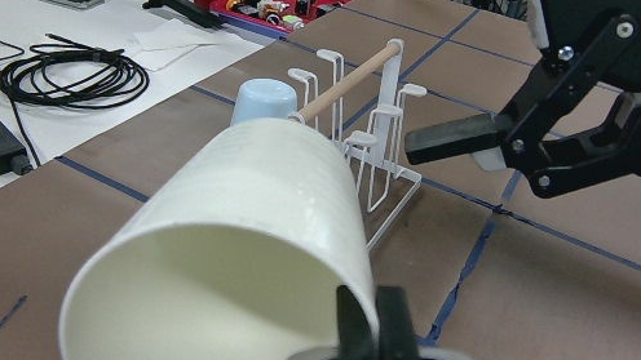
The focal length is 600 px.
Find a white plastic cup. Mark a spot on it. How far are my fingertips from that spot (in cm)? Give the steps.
Where the fingertips would meet: at (379, 322), depth ≈ 16.0 cm
White plastic cup: at (216, 283), depth ≈ 19.7 cm
Forward = object depth - fingertip depth = 19.7 - 16.0 = 3.7 cm
Right of the fingertips ≈ -5.1 cm
Down from the fingertips ≈ 0.0 cm
Distance = √(forward² + right² + down²) = √(3.7² + (-5.1)² + 0.0²) = 6.3 cm
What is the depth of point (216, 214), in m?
0.135
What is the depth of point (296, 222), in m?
0.142
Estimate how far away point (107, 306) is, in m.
0.164
